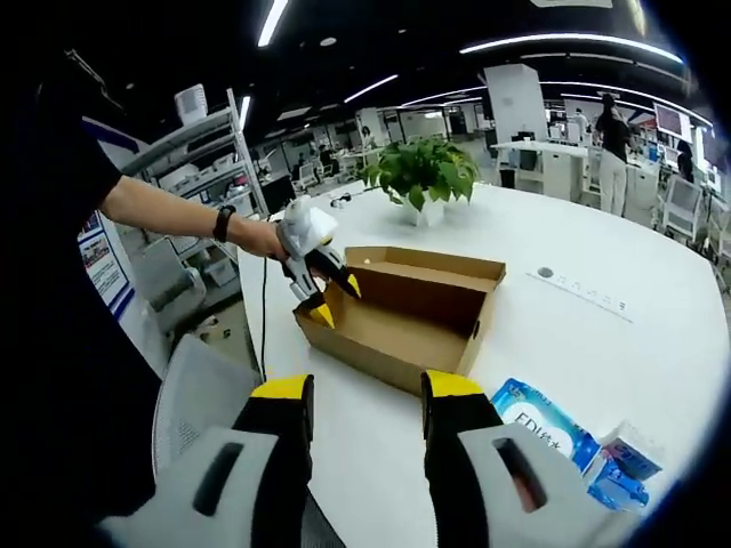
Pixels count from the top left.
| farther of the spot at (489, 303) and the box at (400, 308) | The box at (400, 308). |
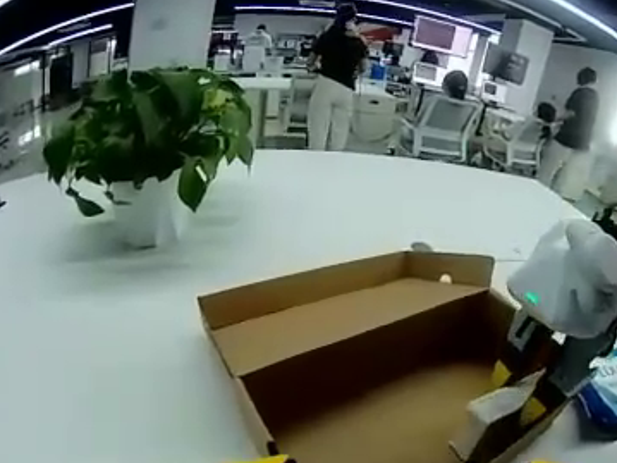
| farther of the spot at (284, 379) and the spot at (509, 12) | The spot at (509, 12). |
